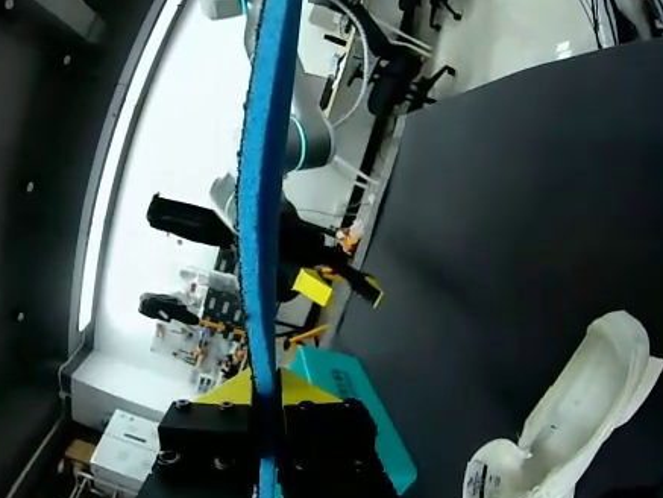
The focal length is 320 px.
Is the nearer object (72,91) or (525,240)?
(525,240)

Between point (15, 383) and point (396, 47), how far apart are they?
15.726 ft

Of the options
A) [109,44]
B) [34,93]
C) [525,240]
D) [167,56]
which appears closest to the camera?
[525,240]

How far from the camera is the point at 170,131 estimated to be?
9.165 ft

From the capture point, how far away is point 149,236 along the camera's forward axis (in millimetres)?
2966

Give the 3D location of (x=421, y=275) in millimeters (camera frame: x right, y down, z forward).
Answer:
(188, 54, 650)

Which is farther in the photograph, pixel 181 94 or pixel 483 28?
pixel 181 94

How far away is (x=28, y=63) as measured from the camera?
4.591 feet

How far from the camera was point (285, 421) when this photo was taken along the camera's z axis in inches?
3.18

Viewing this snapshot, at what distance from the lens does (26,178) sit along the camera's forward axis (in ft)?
6.440

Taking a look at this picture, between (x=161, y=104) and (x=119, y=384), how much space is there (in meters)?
3.160

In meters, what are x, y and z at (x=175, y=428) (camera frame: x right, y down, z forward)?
(-0.038, 0.047, 0.066)

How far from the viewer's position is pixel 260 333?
8.2 centimetres

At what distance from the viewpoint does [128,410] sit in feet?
8.713

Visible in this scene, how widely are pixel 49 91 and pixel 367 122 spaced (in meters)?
3.238

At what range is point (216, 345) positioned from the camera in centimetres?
329.5

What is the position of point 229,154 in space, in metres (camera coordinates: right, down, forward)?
(-0.977, -0.942, 2.946)

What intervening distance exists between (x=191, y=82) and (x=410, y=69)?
214.9 centimetres

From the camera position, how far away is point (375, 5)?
2.886 metres

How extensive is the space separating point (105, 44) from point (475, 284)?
3539mm

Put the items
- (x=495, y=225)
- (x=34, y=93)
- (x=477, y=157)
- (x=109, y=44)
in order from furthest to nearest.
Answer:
1. (x=109, y=44)
2. (x=34, y=93)
3. (x=477, y=157)
4. (x=495, y=225)

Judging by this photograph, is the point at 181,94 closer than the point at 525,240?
No

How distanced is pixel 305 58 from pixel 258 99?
3.350 m
